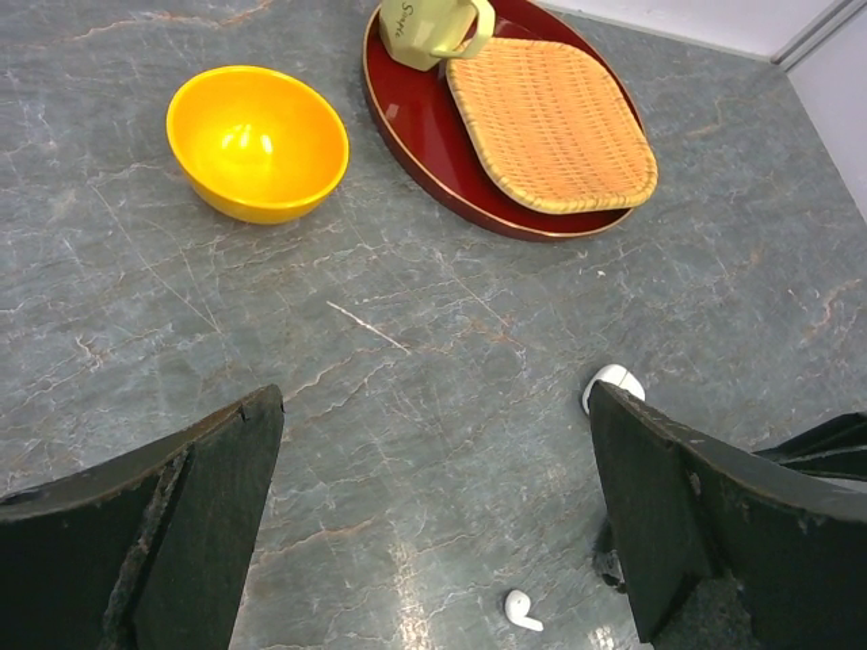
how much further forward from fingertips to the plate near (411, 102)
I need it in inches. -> 14.8 inches.
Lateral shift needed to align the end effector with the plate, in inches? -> Left: 1.0 inches.
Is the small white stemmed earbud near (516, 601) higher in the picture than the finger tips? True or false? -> False.
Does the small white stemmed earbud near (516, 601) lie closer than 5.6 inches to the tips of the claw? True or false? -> False.
